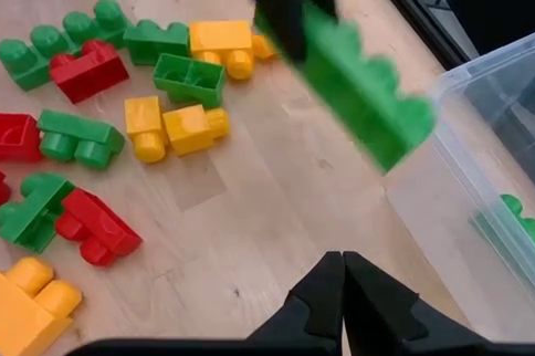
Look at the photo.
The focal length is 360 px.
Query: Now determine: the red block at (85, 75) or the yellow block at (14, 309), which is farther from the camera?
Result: I think the red block.
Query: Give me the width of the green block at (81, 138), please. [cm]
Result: Around 3.8 centimetres across.
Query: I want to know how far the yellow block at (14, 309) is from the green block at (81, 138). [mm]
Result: Just about 148 millimetres.
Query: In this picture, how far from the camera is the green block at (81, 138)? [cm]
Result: 31.9 centimetres or so.
